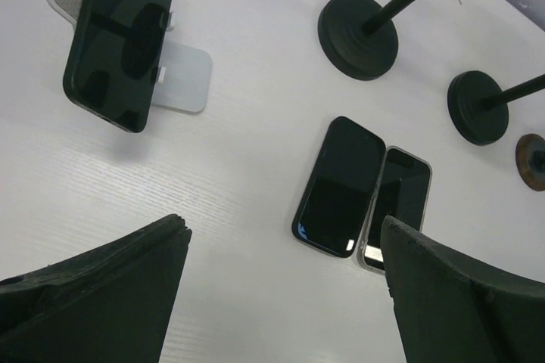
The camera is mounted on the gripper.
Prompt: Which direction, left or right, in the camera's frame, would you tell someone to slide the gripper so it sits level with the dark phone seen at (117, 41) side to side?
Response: left

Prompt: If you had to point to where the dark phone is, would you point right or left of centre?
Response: left

